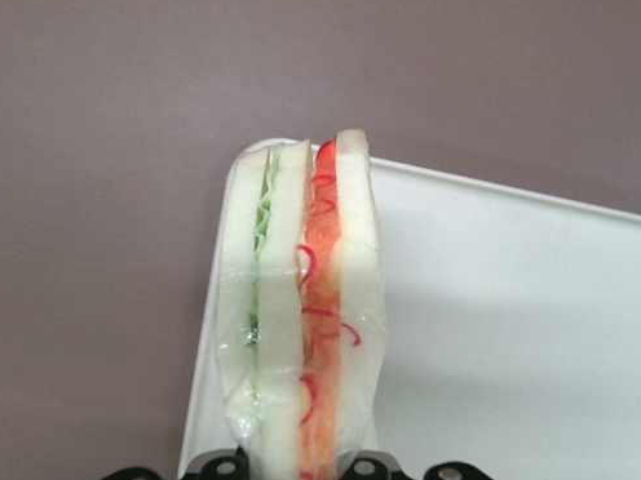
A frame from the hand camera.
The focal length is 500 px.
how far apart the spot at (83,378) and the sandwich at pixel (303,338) Roughly 274 millimeters in a straight line.
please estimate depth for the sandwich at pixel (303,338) 122 millimeters or so.
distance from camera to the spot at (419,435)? About 345 millimeters from the camera.
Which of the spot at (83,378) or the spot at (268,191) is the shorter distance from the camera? That would be the spot at (268,191).
